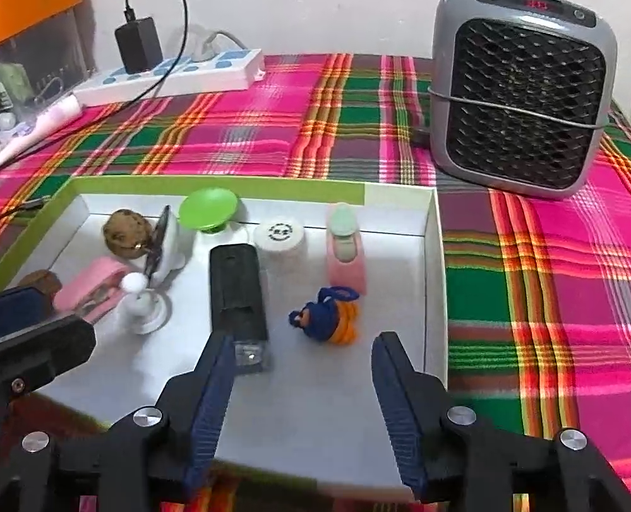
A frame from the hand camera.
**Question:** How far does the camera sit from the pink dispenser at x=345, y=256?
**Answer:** 19 cm

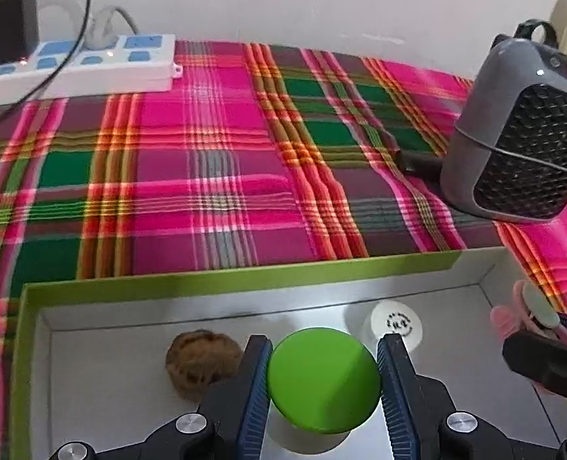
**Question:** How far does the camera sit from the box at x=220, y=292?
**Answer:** 17 cm

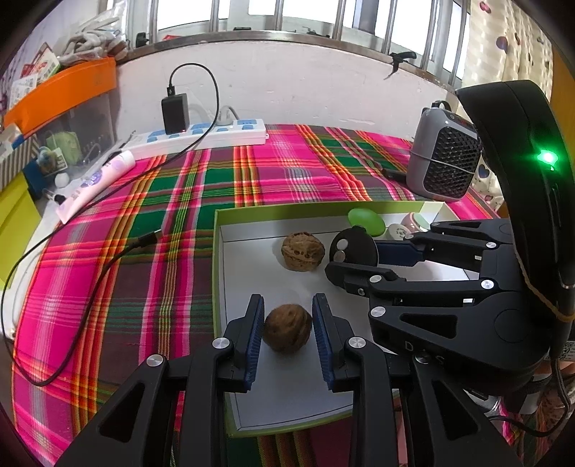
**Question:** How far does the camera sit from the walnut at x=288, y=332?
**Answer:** 11 cm

